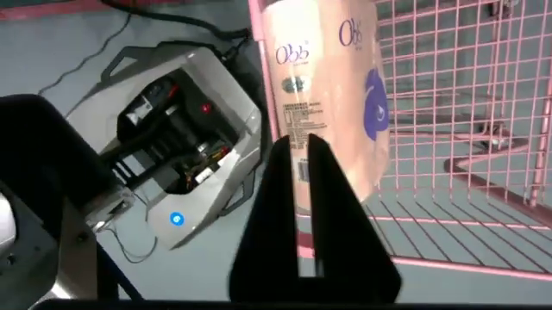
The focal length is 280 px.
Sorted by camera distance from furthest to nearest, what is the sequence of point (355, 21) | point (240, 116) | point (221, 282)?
point (221, 282) > point (240, 116) > point (355, 21)

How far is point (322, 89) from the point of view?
0.225 m

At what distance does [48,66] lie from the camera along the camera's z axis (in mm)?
997

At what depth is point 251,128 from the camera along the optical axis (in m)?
0.785

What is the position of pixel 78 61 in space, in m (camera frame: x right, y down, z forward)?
(-0.654, -0.317, 0.965)

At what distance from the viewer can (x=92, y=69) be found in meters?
0.968

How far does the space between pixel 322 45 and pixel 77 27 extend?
3.334 ft

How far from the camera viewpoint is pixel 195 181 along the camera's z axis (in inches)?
36.12

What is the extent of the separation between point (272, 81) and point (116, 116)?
2.429 feet

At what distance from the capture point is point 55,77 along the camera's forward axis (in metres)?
1.010

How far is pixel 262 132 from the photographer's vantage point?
0.799 metres

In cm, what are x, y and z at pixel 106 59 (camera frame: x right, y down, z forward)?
(-54.6, -31.5, 94.3)

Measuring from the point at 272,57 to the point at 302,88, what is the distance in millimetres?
36

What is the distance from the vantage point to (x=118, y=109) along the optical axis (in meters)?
0.824

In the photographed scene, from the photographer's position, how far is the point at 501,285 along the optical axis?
0.917 meters

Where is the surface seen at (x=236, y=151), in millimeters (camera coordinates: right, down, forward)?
(-100, -9, 803)

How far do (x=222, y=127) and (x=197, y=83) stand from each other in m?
0.134

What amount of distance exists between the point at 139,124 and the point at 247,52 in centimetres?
39.3

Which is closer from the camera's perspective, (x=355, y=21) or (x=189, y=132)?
(x=355, y=21)

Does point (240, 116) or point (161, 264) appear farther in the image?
point (161, 264)

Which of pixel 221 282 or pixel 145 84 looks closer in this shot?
pixel 145 84

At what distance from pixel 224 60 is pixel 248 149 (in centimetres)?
24.7

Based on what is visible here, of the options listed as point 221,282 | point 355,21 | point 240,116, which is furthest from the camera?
point 221,282
